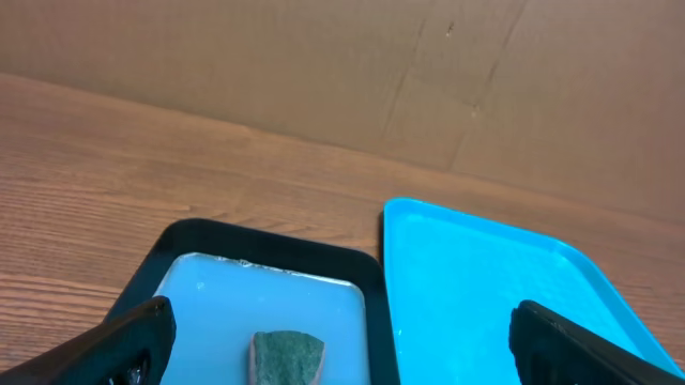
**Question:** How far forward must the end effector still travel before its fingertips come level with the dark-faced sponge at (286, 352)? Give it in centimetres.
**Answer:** 9.1 cm

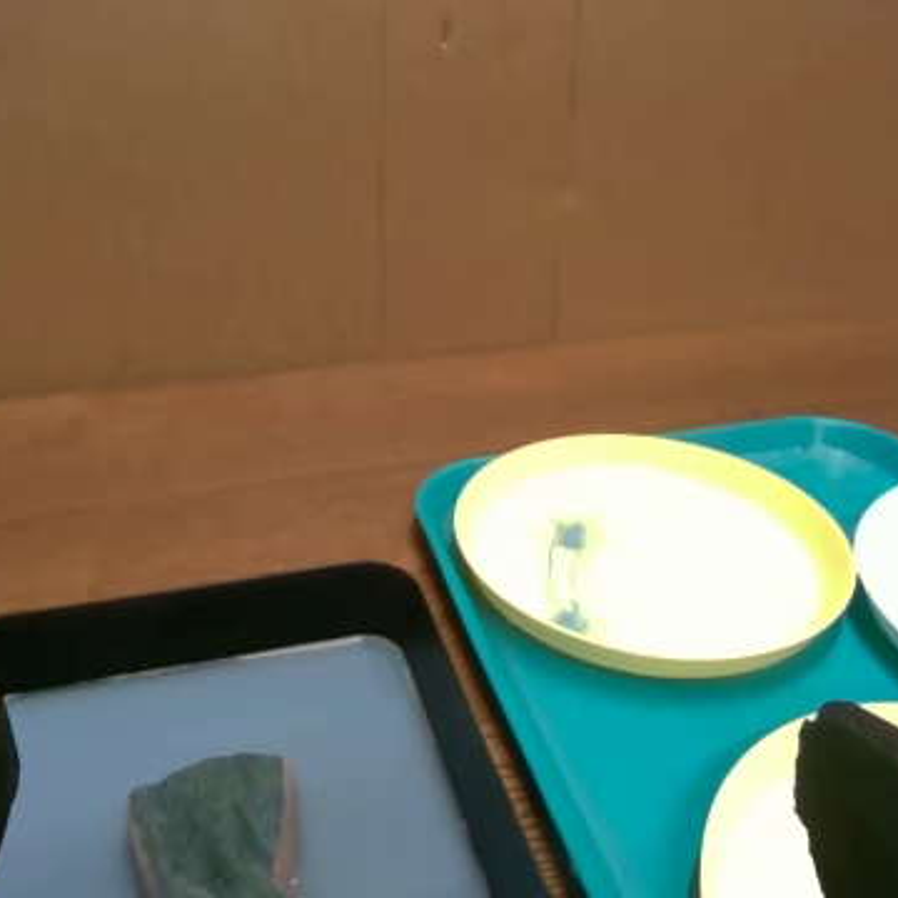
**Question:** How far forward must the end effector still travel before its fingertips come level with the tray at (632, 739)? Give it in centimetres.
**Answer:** 15.7 cm

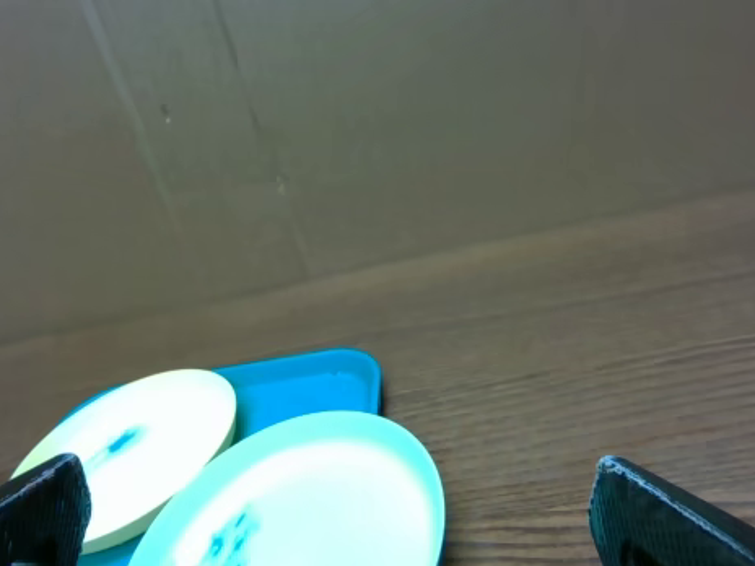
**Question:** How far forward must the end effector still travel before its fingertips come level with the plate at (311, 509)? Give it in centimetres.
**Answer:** 16.0 cm

